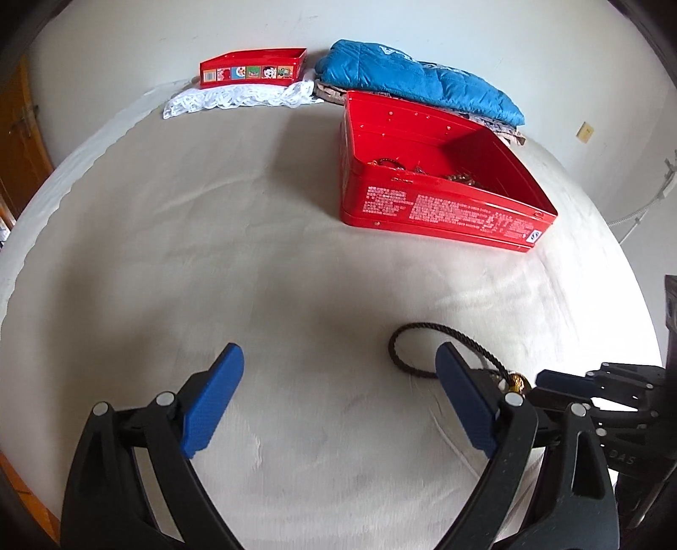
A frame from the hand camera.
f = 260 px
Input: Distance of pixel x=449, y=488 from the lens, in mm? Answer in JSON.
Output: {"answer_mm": 122}
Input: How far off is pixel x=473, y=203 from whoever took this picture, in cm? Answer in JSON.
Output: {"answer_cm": 20.9}
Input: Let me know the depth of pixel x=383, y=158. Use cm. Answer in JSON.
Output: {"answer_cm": 32.0}
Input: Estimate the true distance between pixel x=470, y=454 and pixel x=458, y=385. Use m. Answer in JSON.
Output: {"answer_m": 0.109}
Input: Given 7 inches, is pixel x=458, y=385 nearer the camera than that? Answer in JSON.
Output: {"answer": true}
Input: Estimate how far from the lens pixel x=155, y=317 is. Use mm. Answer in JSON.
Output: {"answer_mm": 160}
